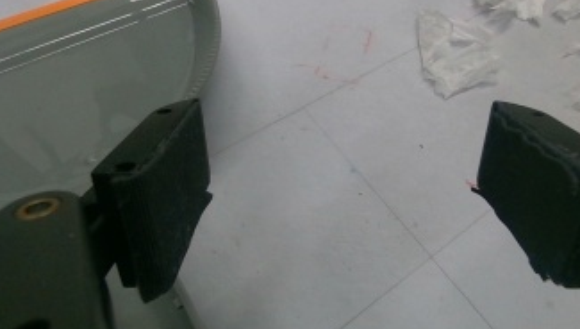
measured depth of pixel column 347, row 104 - 19.5 cm.
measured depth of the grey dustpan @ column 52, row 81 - 20.6 cm.
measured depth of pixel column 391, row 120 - 18.9 cm.
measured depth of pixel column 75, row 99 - 20.0 cm.
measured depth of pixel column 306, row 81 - 20.3 cm.
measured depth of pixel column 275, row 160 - 18.0 cm.
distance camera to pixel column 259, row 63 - 21.1 cm.
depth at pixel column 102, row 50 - 21.6 cm.
